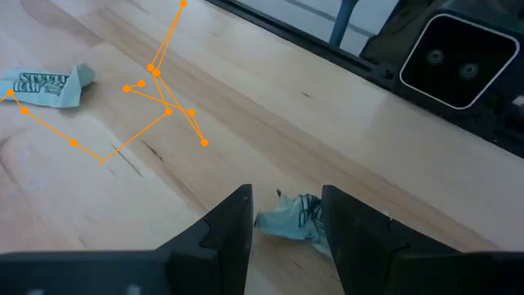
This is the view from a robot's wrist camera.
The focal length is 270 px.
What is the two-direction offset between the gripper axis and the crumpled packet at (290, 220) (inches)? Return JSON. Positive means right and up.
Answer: {"right_in": 0.0, "up_in": -0.2}
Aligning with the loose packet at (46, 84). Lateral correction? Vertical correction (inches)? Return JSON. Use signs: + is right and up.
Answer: {"right_in": -5.4, "up_in": 1.5}
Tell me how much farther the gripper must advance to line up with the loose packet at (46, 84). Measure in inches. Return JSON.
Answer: {"value_in": 2.3}
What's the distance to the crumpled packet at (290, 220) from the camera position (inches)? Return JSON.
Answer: {"value_in": 4.0}
